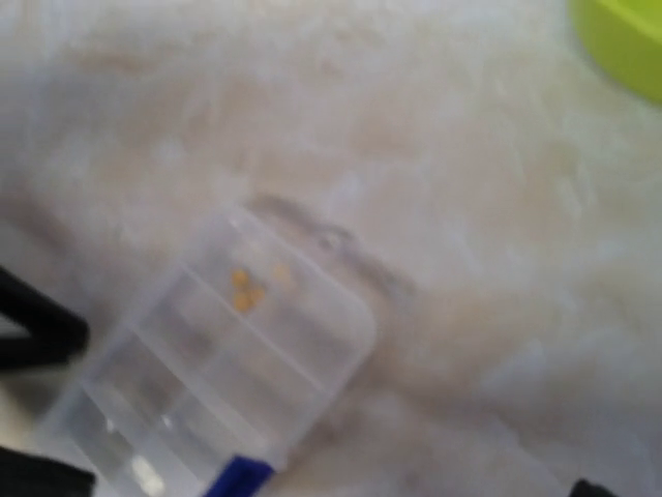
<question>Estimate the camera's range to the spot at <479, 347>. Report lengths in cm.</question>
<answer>15.6</answer>
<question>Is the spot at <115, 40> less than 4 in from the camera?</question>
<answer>No.</answer>
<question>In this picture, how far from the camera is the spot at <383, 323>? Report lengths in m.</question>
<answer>0.165</answer>
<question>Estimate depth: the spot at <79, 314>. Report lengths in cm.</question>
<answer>19.1</answer>
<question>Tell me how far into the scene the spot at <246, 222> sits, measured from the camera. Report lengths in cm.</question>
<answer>18.9</answer>
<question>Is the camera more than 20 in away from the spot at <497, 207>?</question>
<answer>No.</answer>
